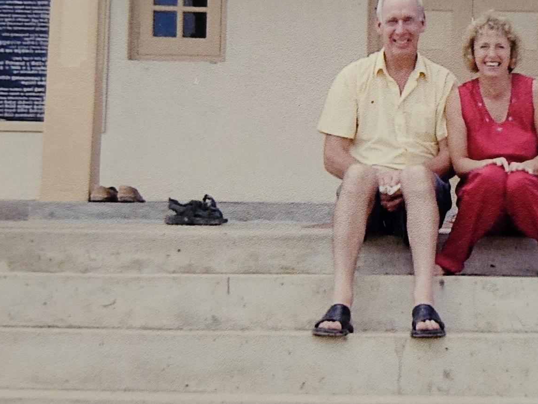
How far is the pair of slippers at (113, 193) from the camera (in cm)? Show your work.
Endpoints: (88, 197), (143, 197)
Real size ~ 30.5 cm
Apparent size = 143 - 88 = 55 px
Focal length ~ 1080 px
Distance = focal length * real size / apparent size = 1080 * 30.5 / 55 = 598.9 cm
